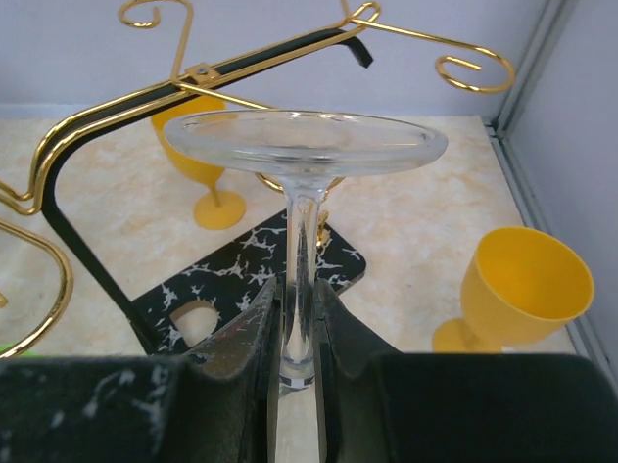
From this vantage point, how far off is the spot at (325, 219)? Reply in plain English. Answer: The picture puts the spot at (325, 219) at a depth of 20.5 in.
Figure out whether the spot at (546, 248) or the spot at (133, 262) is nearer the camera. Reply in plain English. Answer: Between the spot at (133, 262) and the spot at (546, 248), the one closer to the camera is the spot at (546, 248).
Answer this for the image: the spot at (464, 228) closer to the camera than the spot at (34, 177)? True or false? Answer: False
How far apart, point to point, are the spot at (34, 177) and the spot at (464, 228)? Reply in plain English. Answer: The 3D distance between the spot at (34, 177) and the spot at (464, 228) comes to 18.8 in.
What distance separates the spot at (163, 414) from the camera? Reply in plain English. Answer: The z-distance from the camera to the spot at (163, 414) is 1.2 in.
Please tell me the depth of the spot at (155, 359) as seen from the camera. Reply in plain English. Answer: The range from the camera to the spot at (155, 359) is 1.3 in.
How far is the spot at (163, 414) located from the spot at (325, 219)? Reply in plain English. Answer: The real-world distance between the spot at (163, 414) and the spot at (325, 219) is approximately 19.4 in.
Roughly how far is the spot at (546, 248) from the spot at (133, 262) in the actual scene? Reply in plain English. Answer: Measured point to point, the spot at (546, 248) and the spot at (133, 262) are 18.2 in apart.
